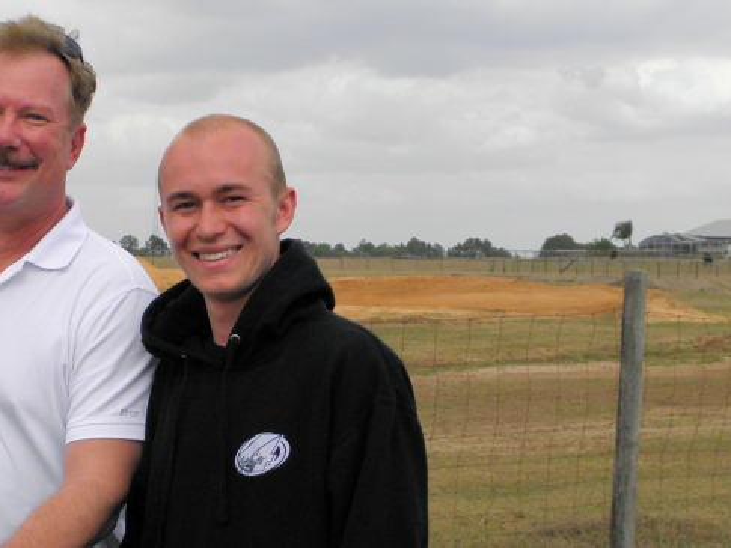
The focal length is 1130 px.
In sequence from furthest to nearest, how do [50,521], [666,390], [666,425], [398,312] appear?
[398,312] > [666,390] > [666,425] > [50,521]

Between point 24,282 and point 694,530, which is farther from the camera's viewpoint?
point 694,530

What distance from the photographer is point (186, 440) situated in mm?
2095

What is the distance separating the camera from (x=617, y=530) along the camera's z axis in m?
5.47

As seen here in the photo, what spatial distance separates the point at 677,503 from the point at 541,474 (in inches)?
58.3

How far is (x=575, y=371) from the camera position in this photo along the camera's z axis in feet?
56.6

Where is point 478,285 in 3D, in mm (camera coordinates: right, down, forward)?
(4079, 417, 43315)

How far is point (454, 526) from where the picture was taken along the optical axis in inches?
288

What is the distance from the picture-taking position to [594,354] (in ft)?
64.7

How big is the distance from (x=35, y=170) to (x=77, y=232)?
0.52 ft

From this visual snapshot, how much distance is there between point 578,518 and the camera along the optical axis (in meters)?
7.57

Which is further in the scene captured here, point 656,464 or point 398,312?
point 398,312

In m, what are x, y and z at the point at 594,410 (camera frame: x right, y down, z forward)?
(2.54, 1.55, 13.43)

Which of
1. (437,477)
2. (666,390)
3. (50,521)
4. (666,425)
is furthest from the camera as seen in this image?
(666,390)

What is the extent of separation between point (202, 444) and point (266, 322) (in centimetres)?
26

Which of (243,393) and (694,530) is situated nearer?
(243,393)

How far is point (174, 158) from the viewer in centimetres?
215

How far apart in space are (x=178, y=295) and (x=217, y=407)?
0.26m

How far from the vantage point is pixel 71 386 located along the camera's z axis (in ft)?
6.92

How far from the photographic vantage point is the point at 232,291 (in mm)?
2126

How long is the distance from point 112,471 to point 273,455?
1.01 feet

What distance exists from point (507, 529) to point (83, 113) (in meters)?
5.42

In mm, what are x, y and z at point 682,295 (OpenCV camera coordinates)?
(11347, 795, 43824)
